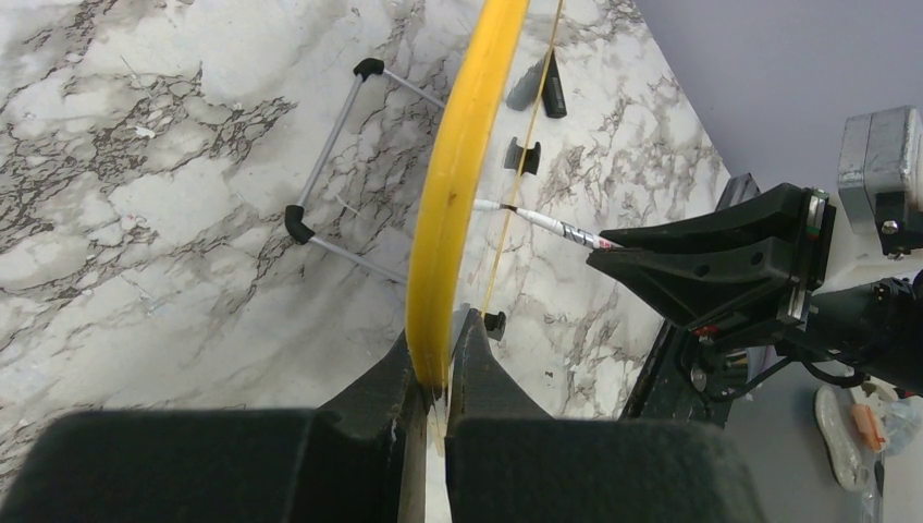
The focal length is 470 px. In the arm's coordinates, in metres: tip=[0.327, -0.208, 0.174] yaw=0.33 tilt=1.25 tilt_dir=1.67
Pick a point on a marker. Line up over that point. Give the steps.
Marker: pixel (571, 236)
Spot straight below the gripper: (294, 369)
Gap right in the picture ≈ 0.156 m
Gap up in the picture ≈ 0.091 m
Picture right, in the arm's axes = (cos(yaw), sin(yaw)) = (cos(0.33), sin(0.33)) = (0.946, 0.324)
Picture up, in the arm's axes = (-sin(yaw), cos(yaw)) = (-0.324, 0.946)
Move = gap right · picture right + gap up · picture up = 0.156 · (0.946, 0.324) + 0.091 · (-0.324, 0.946) = (0.118, 0.137) m
Target = tip + move = (0.327, -0.208) + (0.118, 0.137) = (0.445, -0.071) m
Distance to move = √(0.118² + 0.137²) = 0.181 m
Lined up to begin with (within 0.02 m)? 0.181 ≥ 0.02, so no
